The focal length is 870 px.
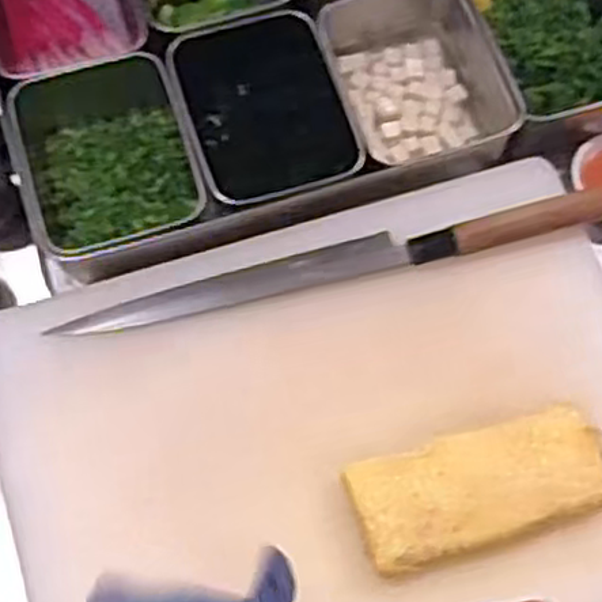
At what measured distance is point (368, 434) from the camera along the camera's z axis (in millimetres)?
540

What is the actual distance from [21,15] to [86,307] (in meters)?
0.26

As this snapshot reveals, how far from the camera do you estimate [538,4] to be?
2.154 ft

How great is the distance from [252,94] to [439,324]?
0.24m

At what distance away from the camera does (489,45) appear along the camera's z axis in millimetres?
623

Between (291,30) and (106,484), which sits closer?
(106,484)

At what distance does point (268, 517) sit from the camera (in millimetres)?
528

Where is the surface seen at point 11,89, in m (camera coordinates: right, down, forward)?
(-0.192, -0.138, 0.613)

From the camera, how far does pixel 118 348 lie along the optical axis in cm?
54.9

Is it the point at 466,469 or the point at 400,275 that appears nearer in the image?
the point at 466,469

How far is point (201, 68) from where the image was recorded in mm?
663

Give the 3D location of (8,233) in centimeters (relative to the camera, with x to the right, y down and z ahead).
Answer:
(-20.6, -4.5, 63.5)

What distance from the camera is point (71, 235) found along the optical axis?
0.61m

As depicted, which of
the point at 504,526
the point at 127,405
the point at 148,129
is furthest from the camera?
the point at 148,129

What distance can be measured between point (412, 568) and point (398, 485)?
0.05 m

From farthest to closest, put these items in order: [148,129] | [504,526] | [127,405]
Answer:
1. [148,129]
2. [127,405]
3. [504,526]

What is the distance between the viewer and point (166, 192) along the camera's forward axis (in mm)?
618

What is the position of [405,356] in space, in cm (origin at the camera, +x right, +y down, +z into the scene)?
(6.6, 3.6, 54.7)

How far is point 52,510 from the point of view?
504 millimetres

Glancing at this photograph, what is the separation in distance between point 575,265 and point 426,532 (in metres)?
0.19

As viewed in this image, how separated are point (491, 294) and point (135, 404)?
0.23 metres

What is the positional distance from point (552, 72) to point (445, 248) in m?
0.17

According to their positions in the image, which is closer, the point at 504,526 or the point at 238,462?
the point at 504,526
